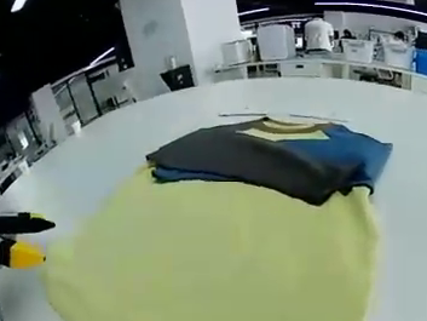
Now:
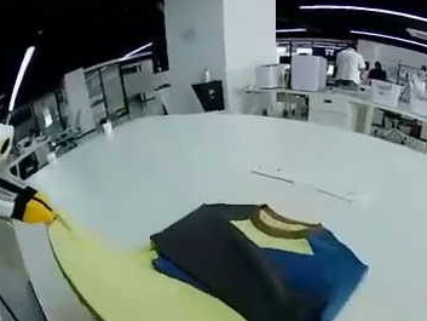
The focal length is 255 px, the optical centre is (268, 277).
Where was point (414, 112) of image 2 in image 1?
[390, 65]
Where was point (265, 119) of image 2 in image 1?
[240, 81]
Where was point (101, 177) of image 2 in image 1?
[65, 164]
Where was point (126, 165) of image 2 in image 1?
[90, 147]
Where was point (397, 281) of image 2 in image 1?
[414, 183]
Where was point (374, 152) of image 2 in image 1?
[359, 89]
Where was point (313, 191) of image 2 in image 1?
[291, 118]
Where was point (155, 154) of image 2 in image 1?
[120, 130]
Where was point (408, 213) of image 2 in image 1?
[405, 128]
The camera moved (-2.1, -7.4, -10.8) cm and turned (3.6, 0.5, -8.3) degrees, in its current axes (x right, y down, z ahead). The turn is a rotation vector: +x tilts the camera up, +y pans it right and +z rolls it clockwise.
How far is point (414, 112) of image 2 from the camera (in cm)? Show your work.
Match in image 1: (390, 65)
Lens distortion: too large to triangulate
Depth: about 162.8 cm
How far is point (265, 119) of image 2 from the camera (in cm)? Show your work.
Match in image 1: (240, 81)
Lens distortion: too large to triangulate
Depth: about 103.9 cm
